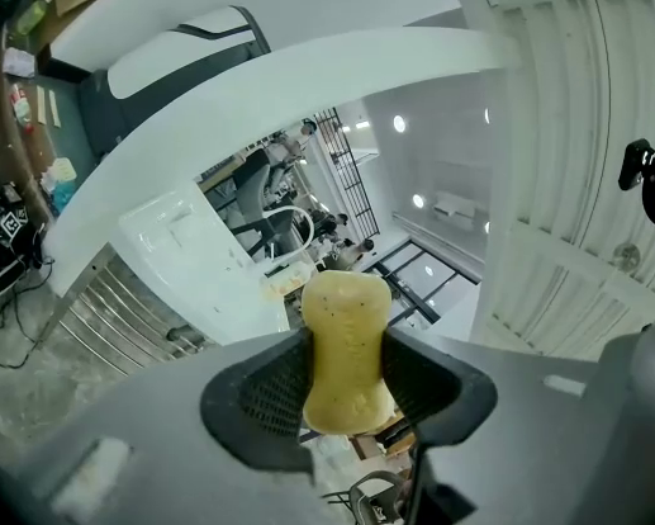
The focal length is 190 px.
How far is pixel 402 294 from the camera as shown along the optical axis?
581.3 cm

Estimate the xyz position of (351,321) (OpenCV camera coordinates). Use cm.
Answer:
(1.3, 3.3, 10.4)

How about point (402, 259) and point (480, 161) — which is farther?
point (402, 259)

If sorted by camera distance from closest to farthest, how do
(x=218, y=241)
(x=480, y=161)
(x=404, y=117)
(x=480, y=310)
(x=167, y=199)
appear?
(x=167, y=199)
(x=218, y=241)
(x=480, y=310)
(x=480, y=161)
(x=404, y=117)

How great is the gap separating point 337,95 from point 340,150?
5.895 metres

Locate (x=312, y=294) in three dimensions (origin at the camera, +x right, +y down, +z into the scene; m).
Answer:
(-0.009, 0.018, 0.109)

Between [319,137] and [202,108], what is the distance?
5.605 metres

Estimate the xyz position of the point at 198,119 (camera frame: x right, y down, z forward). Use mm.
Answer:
(-359, -369, 379)

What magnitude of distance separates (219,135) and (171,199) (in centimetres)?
24.8

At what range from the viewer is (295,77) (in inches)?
15.45

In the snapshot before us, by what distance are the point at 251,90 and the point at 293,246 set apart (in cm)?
155.3

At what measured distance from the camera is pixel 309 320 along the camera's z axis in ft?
0.360

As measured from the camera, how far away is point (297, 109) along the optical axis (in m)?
0.445

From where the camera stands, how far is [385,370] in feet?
0.349

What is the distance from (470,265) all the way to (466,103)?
451.5 centimetres

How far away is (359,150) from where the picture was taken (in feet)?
18.507

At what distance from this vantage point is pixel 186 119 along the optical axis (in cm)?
36.8

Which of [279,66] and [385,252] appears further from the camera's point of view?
[385,252]

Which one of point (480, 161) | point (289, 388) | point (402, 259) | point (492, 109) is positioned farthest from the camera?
point (402, 259)

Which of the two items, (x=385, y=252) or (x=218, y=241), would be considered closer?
(x=218, y=241)

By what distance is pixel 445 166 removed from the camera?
13.902ft

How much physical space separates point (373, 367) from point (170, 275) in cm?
53.3

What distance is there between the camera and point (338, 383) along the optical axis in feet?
0.355
